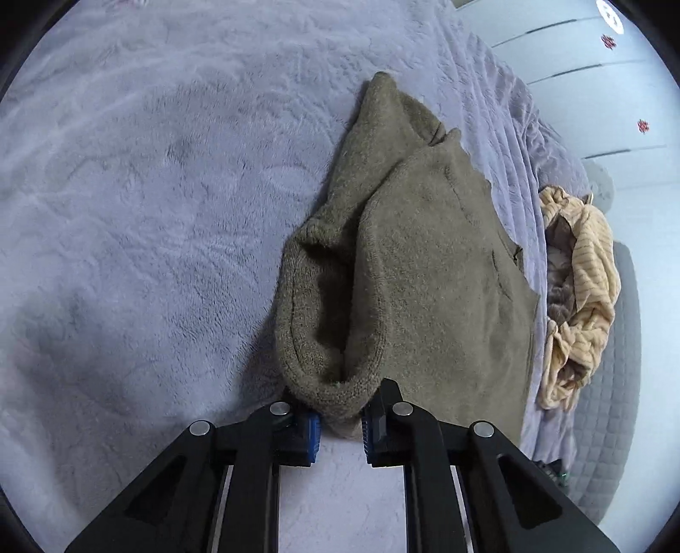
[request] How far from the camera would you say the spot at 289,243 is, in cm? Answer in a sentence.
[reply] The estimated depth of the spot at 289,243 from the camera is 12.3 centimeters.
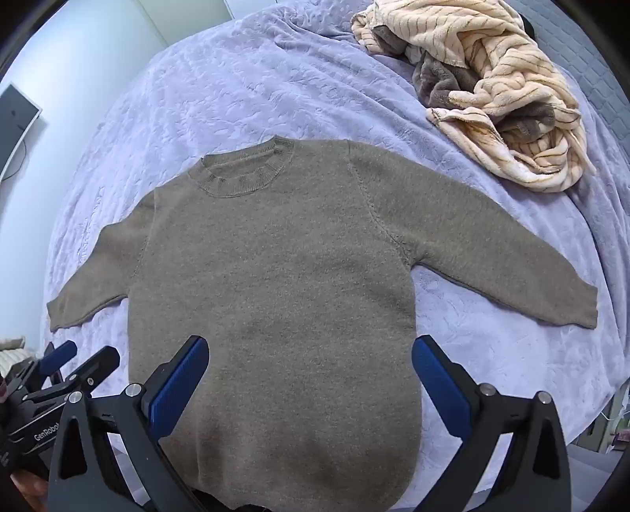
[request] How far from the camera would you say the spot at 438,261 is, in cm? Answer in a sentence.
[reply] The estimated depth of the spot at 438,261 from the camera is 25.2 centimeters.
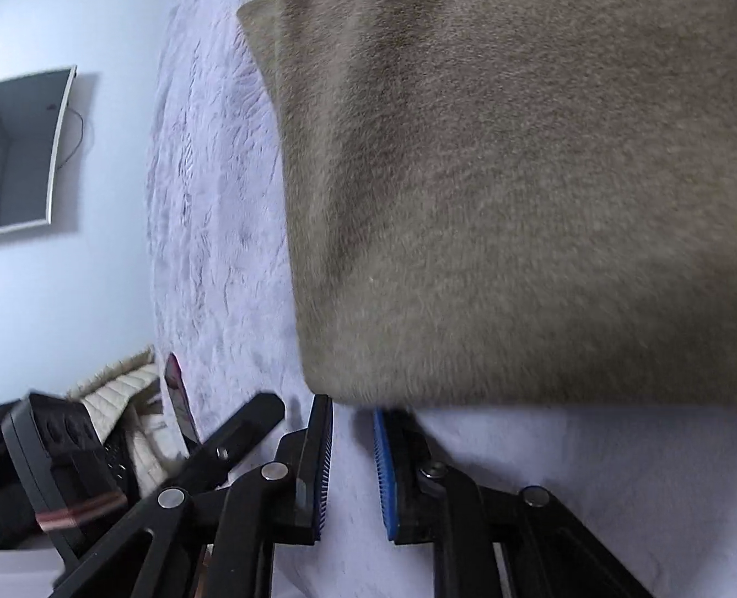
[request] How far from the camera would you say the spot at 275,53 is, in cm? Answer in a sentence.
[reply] The estimated depth of the spot at 275,53 from the camera is 13.2 centimeters.
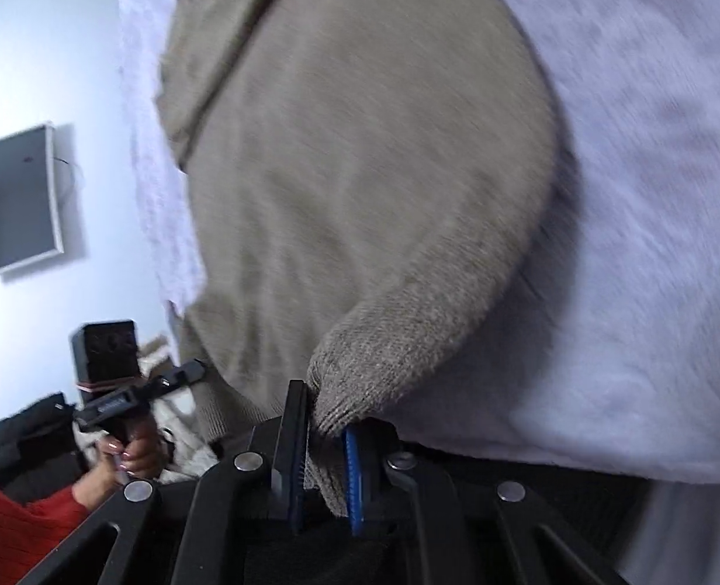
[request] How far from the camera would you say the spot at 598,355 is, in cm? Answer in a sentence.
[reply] The estimated depth of the spot at 598,355 from the camera is 10.1 centimeters.
